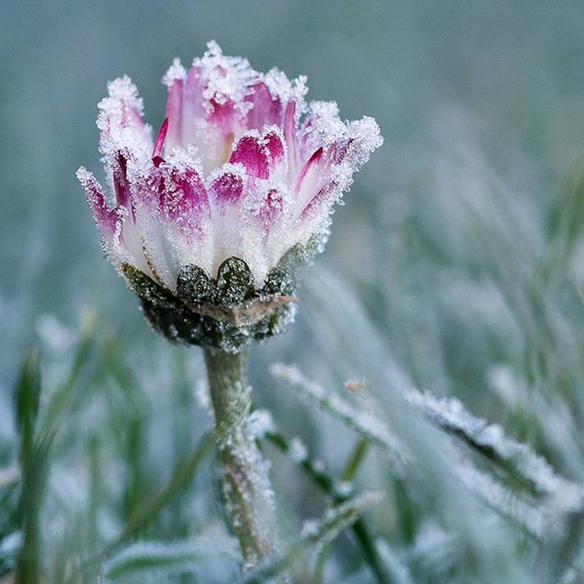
Going straight from the spot at pixel <319, 199> to the flower stem @ <239, 457> covers 0.5 inches.
The flower stem @ <239, 457> is at a depth of 2.8 inches.
From the viewpoint of this photo, the spot at pixel <149, 278> is 2.7 inches away.
